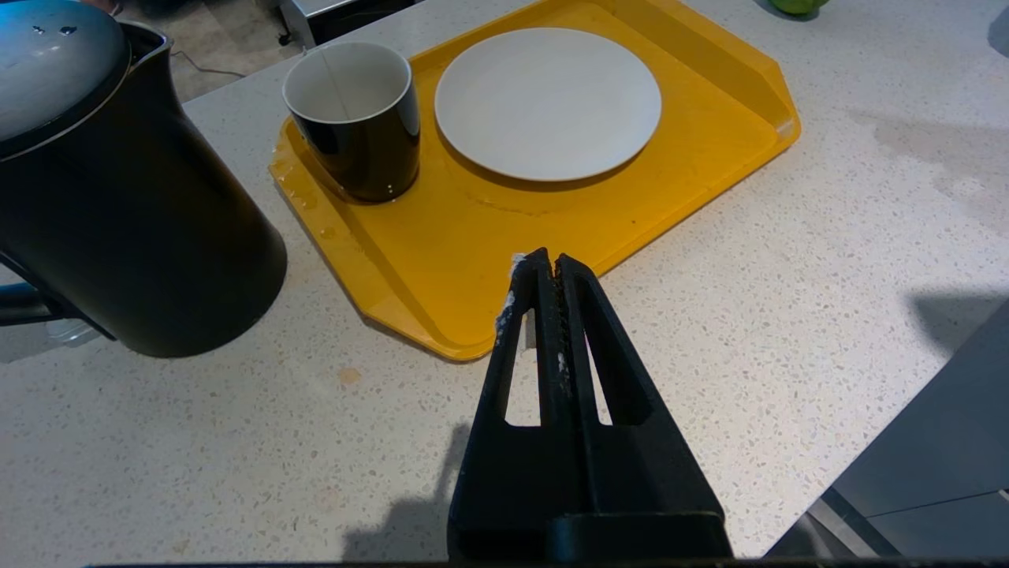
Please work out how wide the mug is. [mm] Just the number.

87

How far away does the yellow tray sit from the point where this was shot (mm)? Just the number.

416

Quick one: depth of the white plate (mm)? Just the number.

493

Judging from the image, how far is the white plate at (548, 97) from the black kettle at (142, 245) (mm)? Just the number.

357

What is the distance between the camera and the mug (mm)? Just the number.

411

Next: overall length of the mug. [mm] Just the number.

122

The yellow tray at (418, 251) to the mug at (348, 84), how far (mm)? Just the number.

145

